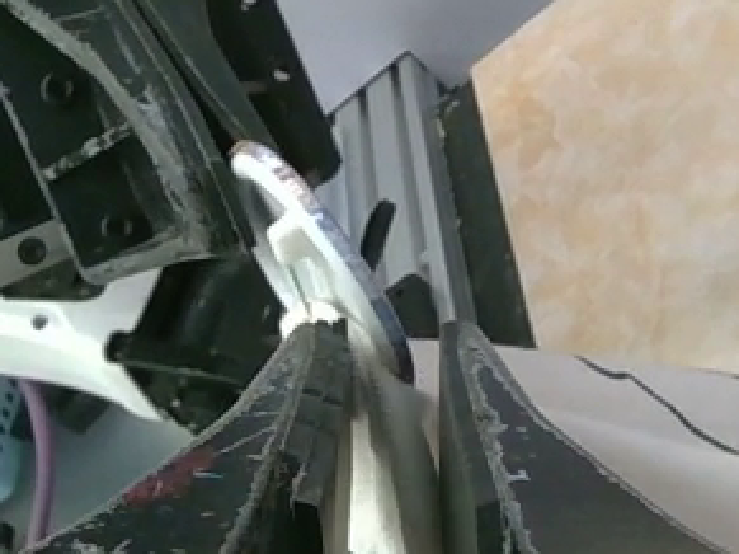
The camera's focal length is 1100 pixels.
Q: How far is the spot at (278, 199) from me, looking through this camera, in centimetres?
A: About 15cm
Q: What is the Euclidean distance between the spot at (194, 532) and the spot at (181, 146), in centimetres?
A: About 10cm
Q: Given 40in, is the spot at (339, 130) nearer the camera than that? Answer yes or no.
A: Yes
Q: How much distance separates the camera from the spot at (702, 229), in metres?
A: About 0.47m
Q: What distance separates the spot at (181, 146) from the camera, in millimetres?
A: About 168mm
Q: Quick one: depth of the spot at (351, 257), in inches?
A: About 6in
